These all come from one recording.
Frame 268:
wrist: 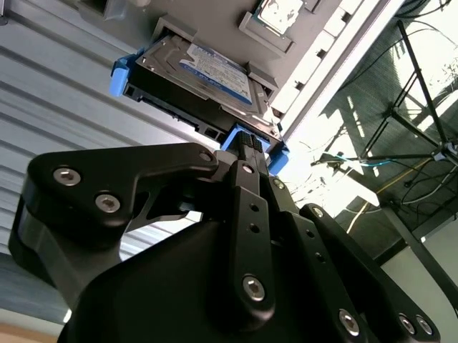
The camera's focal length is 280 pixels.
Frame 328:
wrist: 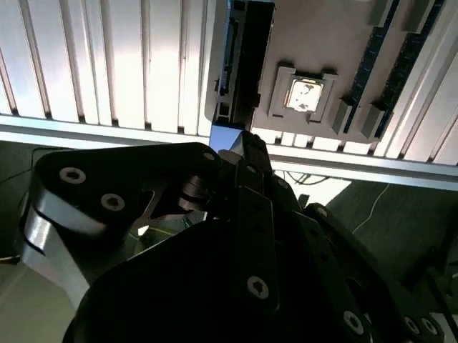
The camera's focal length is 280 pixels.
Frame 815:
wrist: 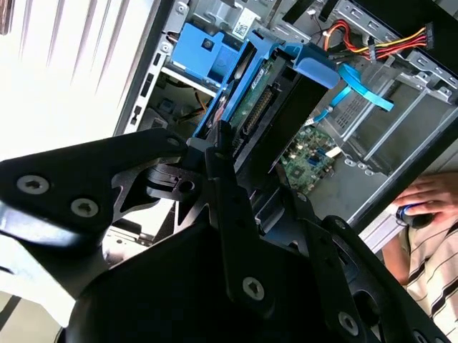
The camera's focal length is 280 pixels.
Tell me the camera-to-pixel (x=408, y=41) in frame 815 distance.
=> Approximately 268 mm.
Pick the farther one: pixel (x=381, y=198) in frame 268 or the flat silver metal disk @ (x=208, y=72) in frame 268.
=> The more distant is pixel (x=381, y=198) in frame 268.
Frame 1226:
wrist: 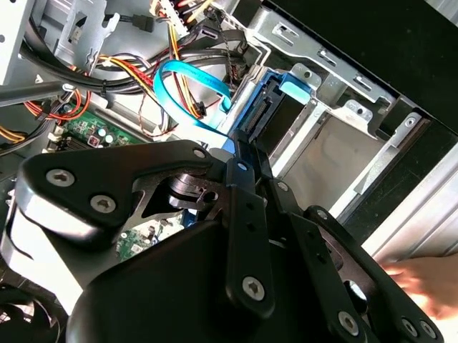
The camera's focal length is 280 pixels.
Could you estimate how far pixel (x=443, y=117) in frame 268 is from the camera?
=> I'd estimate 1214 mm.
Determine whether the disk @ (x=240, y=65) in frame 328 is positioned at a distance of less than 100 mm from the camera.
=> No.
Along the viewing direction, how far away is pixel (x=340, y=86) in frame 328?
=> It's about 306 mm away.
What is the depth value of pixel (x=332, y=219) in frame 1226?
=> Maybe 123 mm.
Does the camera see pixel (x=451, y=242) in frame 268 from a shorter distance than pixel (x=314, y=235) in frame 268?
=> No.
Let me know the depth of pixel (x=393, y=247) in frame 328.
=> Roughly 1620 mm from the viewpoint.
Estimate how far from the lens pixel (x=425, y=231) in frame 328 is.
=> It's about 1544 mm away.
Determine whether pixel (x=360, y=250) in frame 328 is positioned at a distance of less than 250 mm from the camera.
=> Yes.
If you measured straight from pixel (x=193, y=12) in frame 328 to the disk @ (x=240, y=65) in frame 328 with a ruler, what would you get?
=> Straight line: 164 mm.
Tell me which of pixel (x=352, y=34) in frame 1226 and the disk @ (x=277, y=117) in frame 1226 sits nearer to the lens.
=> Closer: pixel (x=352, y=34) in frame 1226
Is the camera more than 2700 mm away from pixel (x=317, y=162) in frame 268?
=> No.
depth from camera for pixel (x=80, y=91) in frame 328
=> I'd estimate 322 mm.
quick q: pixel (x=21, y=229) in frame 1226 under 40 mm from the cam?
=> No.
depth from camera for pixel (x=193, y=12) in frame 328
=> It's 278 mm away.
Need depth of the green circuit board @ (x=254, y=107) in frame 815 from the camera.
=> Estimated at 142 mm.
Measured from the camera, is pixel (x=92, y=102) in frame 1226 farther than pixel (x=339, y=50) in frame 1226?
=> Yes.
